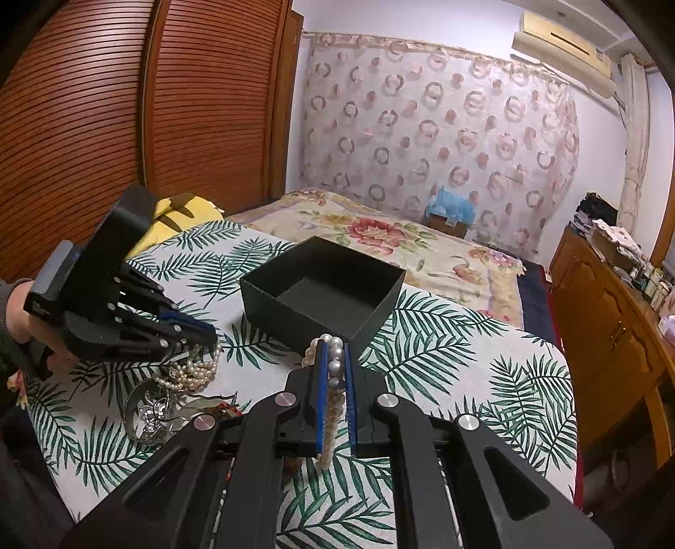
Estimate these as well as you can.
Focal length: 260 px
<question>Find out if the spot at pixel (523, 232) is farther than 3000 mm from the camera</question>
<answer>No</answer>
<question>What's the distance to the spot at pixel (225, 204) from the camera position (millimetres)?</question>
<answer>1133 mm</answer>
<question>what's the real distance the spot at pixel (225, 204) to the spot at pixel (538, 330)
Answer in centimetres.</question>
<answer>144.7 cm</answer>
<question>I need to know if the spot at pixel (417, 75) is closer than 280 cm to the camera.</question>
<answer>Yes</answer>
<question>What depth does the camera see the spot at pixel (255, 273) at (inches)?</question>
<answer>10.2 in</answer>
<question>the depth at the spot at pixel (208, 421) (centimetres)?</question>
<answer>6.5 cm</answer>
